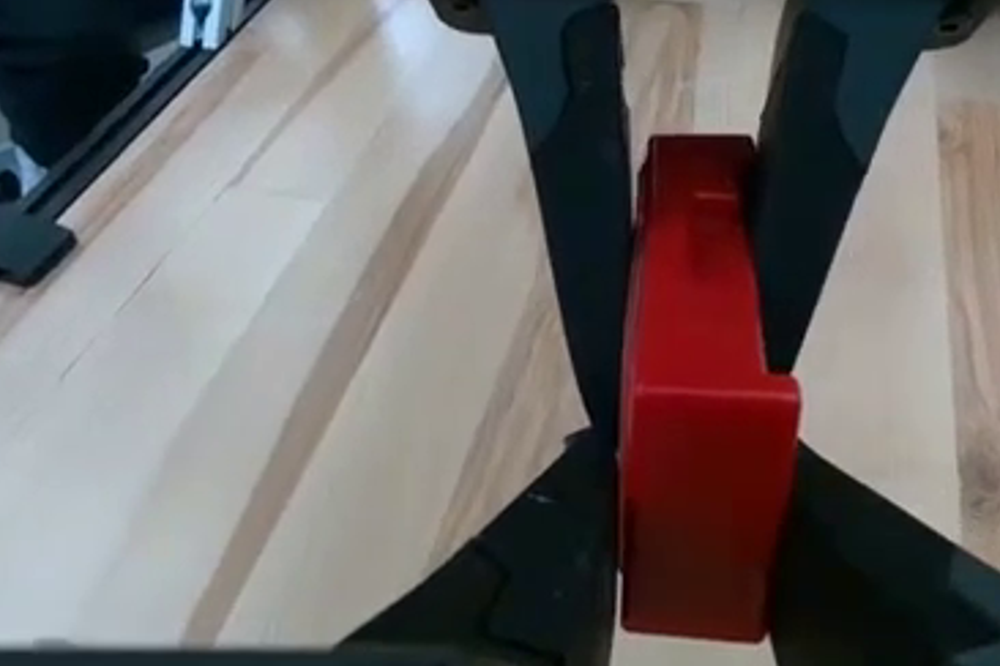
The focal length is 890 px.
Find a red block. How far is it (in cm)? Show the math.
Position in the image: (714, 410)
Endpoints: (624, 384), (796, 391)
Apparent size = √((796 − 624)² + (391 − 384)²) = 172 px
True size ≈ 1.6 cm
Distance from the camera = focal length × true size / apparent size = 890 × 1.6 / 172 = 8.3 cm
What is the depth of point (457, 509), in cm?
23.9
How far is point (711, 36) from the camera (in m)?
0.401
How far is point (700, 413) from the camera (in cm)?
8.2
